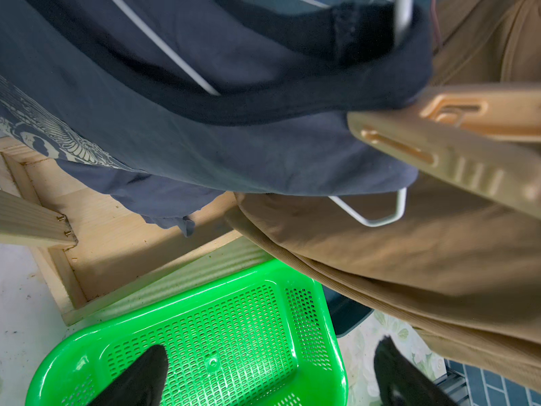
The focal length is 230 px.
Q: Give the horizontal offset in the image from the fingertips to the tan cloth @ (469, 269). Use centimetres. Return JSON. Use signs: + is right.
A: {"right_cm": 13.6}
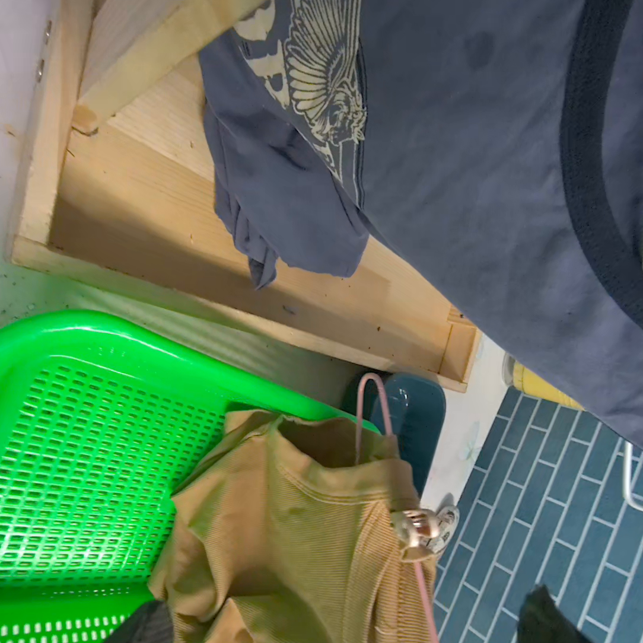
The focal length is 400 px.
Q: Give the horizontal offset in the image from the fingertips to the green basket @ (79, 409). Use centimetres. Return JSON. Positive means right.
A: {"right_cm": -20.6}
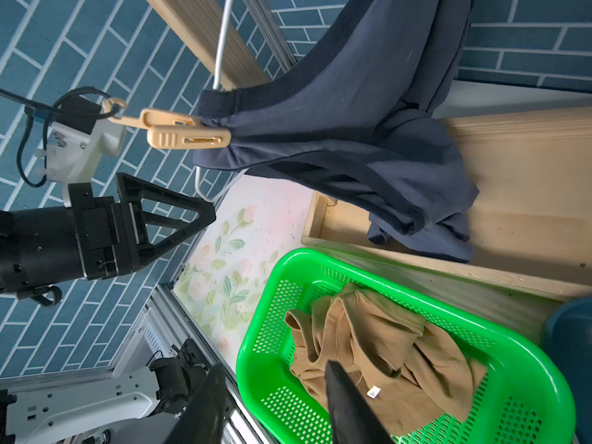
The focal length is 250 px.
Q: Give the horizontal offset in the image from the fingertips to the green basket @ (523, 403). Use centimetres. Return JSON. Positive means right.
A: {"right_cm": 29.6}
